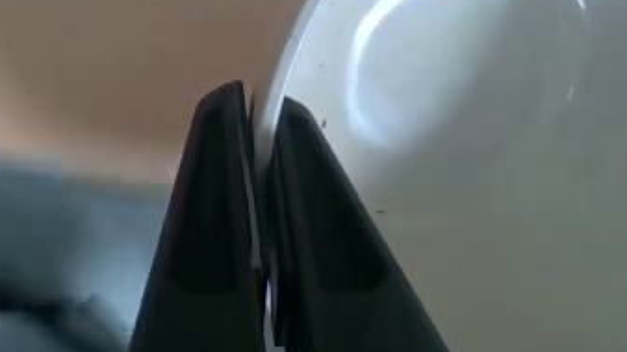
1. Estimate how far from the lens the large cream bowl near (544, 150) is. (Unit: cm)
21.5cm
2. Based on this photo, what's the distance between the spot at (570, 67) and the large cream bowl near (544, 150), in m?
0.028m
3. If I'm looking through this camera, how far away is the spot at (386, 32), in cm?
18.4cm
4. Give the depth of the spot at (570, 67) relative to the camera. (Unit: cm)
20.7cm
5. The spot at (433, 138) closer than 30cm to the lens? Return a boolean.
True
